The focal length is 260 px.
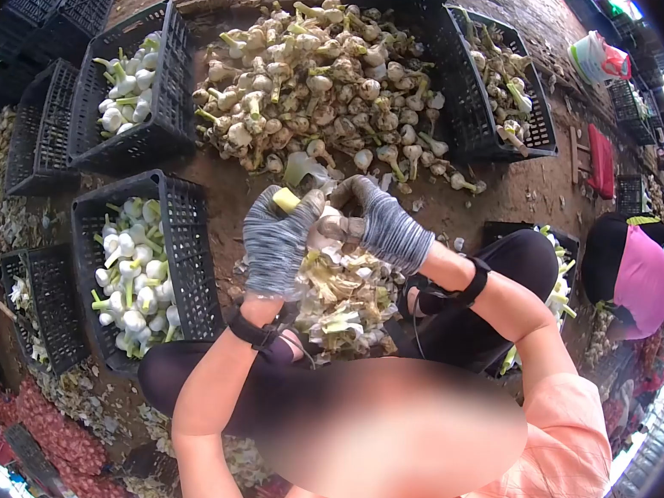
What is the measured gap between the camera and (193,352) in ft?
0.98

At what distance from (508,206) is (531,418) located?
820 mm

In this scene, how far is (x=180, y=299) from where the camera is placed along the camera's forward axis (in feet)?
1.48

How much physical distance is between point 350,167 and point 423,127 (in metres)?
0.27

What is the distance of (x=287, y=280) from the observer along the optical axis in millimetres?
261

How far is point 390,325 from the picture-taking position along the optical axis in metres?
0.58

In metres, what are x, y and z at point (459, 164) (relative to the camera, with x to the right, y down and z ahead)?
(0.396, -0.262, 0.713)

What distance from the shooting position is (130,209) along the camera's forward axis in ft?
1.65

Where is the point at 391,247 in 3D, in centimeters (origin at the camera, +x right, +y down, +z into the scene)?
(6.0, -0.1, 26.2)

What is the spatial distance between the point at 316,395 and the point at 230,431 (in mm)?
324

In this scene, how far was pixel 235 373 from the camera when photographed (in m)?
0.26

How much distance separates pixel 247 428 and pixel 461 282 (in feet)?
2.60

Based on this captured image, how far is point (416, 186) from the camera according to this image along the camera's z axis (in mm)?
709

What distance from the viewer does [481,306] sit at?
281mm

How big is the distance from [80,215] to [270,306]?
578 mm

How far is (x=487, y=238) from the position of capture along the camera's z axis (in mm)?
767

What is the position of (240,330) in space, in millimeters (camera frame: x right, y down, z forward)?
(-97, 87, 257)
